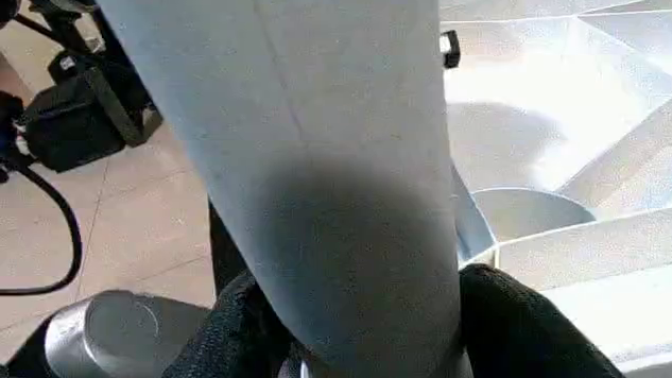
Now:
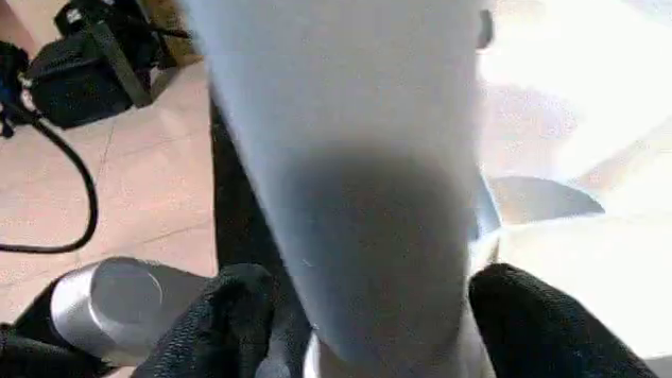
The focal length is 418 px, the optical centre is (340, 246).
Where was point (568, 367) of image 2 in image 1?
on the gripper
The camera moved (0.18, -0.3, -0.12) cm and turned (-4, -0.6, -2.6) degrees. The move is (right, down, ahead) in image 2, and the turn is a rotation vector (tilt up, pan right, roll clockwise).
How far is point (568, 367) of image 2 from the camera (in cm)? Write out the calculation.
Match in image 1: it moves with the camera, so can't triangulate
Estimated depth ~ 7.0 cm
